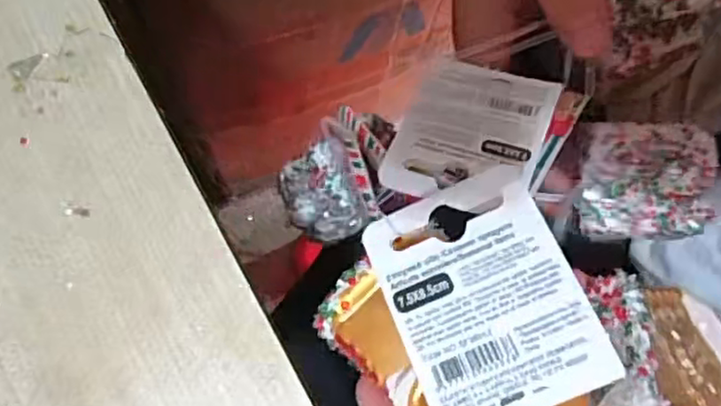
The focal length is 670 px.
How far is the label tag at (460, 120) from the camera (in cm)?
21.3
